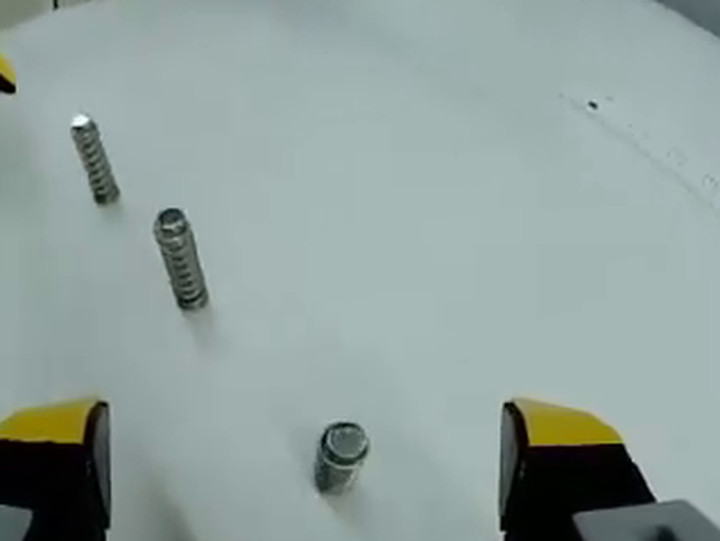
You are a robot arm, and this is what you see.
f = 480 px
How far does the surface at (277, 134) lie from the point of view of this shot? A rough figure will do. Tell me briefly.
Around 13 in.

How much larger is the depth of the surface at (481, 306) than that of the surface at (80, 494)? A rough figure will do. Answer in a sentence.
I'd say 7 in.

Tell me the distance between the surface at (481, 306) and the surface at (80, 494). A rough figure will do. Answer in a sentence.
My estimate is 8 in.

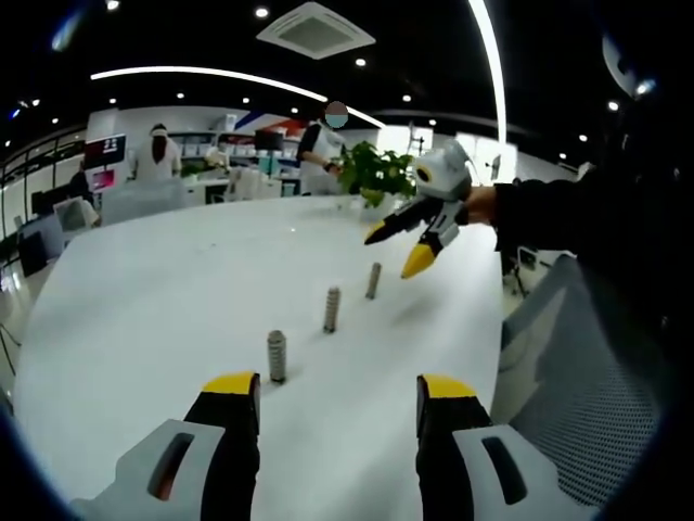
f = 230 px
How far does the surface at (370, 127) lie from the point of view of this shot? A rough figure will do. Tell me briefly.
Around 197 in.

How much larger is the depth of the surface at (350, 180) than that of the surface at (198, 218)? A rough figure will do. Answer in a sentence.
I'd say 7 in.

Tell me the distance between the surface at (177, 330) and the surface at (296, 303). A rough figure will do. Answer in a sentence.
My estimate is 7 in.

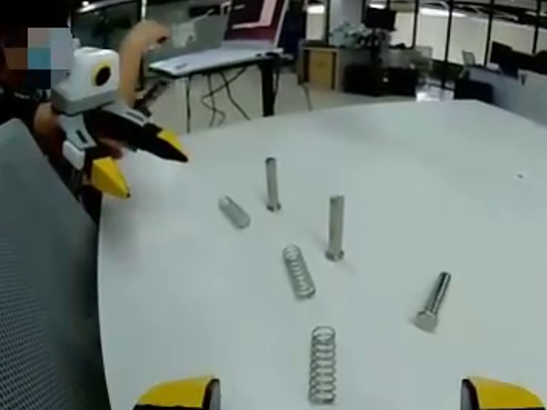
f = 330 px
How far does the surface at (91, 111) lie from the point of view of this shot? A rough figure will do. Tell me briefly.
Around 13 in.

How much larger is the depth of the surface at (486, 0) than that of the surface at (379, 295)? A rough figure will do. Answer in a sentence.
I'd say 136 in.

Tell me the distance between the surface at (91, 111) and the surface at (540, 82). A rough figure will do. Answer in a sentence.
My estimate is 54 in.

